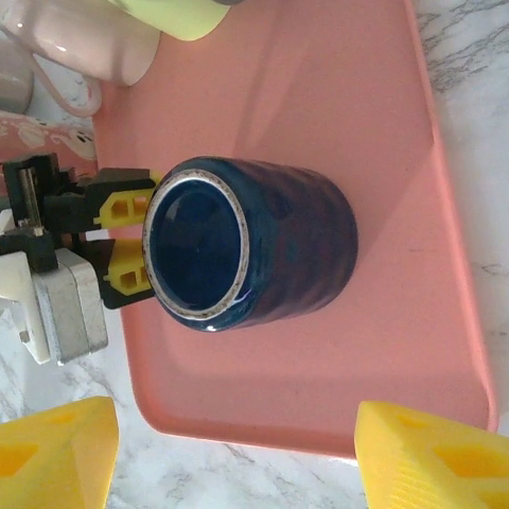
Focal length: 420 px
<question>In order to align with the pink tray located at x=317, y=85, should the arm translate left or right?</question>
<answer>right</answer>
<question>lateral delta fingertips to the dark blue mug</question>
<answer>0.2 inches to the right</answer>
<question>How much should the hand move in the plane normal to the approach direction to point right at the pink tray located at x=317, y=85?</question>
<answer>1.8 inches to the right and 2.5 inches up</answer>
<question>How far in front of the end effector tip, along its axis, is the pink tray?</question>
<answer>7.5 inches</answer>
